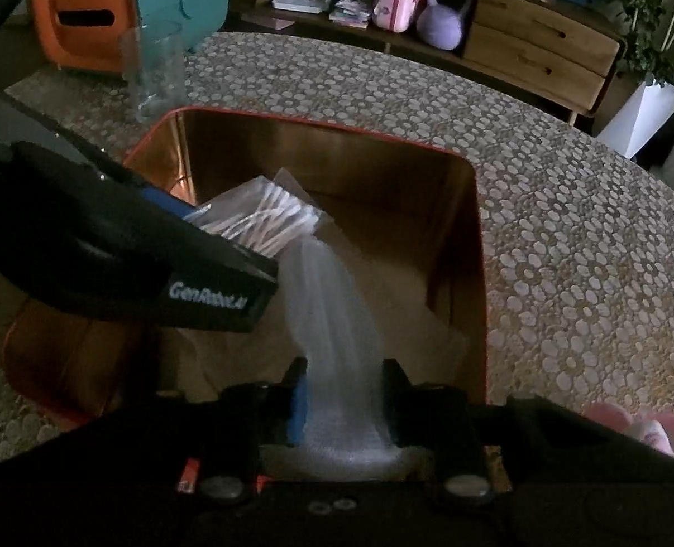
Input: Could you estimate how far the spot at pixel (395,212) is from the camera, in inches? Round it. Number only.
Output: 10
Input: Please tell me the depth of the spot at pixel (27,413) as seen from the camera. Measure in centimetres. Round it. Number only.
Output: 16
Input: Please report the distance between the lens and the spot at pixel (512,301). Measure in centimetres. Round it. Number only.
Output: 24
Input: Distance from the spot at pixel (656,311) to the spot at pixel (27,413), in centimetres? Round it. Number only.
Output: 41
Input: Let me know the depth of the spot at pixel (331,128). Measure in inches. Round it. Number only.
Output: 9
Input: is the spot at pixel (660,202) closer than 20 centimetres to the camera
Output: no
